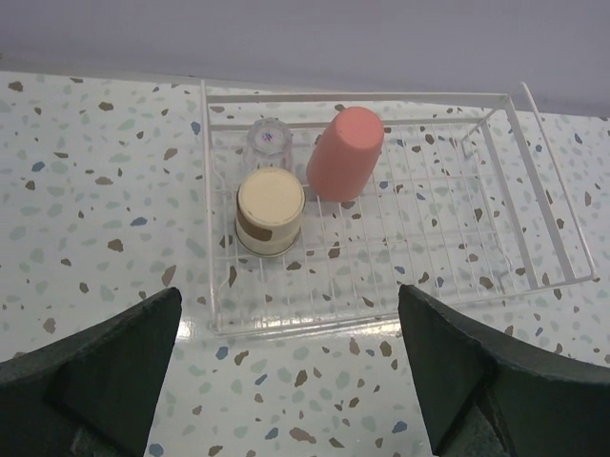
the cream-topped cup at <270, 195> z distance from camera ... 36.0 centimetres
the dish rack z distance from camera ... 54.5 centimetres
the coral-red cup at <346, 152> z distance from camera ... 37.8 centimetres
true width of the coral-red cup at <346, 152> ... 6.5 centimetres
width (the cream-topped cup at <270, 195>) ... 6.2 centimetres
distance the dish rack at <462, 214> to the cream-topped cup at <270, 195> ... 32.1 centimetres
